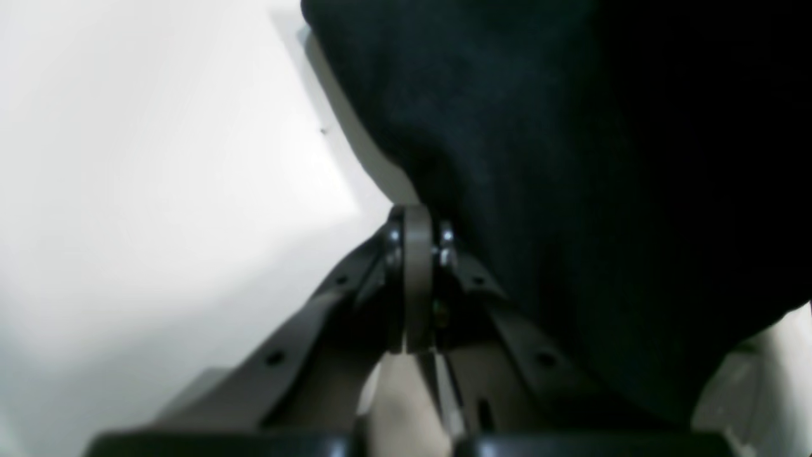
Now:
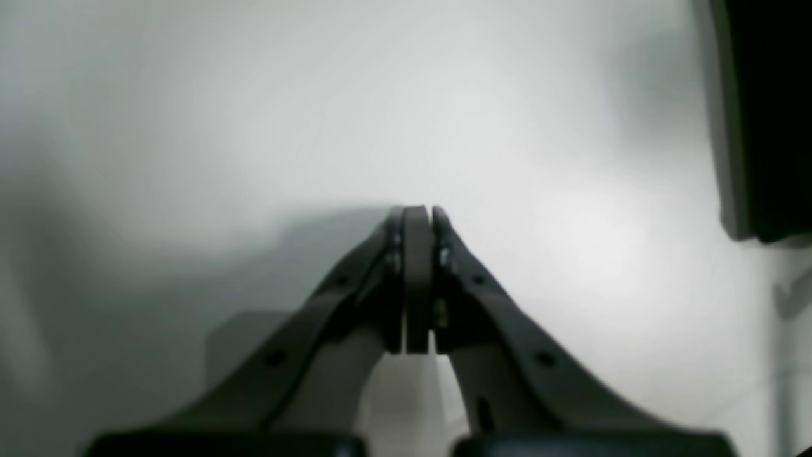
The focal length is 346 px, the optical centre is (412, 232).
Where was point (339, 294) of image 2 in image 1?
on the gripper
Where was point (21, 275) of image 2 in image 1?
out of view
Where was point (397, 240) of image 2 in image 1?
on the gripper
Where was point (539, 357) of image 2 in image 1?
on the gripper
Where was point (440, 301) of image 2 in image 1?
on the gripper
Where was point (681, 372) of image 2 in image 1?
out of view
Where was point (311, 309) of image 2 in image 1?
on the gripper
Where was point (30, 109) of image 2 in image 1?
out of view
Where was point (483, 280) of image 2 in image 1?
on the gripper
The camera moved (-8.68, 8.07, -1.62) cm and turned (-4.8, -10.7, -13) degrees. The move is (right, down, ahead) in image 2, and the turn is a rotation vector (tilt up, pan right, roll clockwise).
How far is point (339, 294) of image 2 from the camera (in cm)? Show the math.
Same point in image 1: it moves with the camera, so can't triangulate
Depth ≈ 8.2 cm
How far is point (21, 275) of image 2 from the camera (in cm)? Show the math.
Same point in image 1: out of view, so can't triangulate
Depth ≈ 12.8 cm
